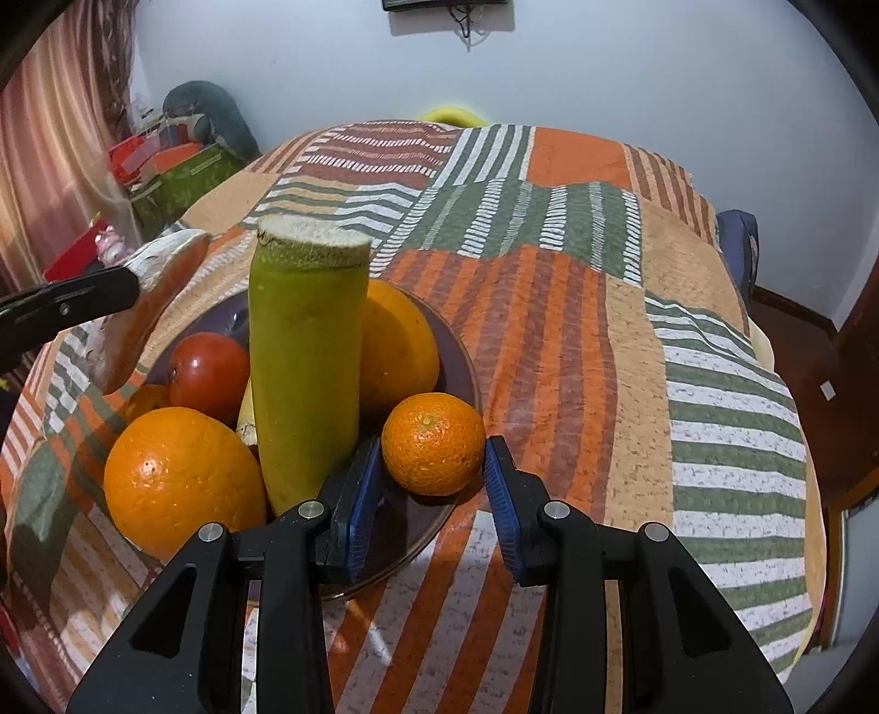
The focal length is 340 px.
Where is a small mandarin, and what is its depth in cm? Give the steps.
Position in the image: (433, 444)
Endpoints: (380, 444), (484, 444)
Size in the image = 484 - 380 = 104 px
Actual size ≈ 3.5 cm
Depth = focal length × actual size / size in the image = 340 × 3.5 / 104 = 11.4 cm
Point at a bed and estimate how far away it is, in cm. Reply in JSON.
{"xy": [604, 341], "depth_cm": 17.8}
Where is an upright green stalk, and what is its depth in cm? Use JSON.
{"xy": [308, 357], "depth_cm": 8.5}
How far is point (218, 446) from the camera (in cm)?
9.3
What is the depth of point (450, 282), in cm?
22.7
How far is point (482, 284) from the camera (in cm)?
21.7
